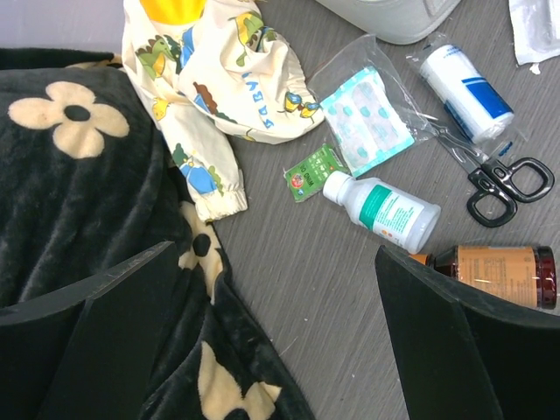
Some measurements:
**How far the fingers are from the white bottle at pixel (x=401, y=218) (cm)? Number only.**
16.2

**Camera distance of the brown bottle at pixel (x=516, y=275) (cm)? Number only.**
23.5

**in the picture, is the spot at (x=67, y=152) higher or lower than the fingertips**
higher

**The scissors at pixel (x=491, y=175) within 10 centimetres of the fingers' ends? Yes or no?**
no

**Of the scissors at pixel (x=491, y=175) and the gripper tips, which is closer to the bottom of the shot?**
the gripper tips

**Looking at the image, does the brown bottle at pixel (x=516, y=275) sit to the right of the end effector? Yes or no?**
yes

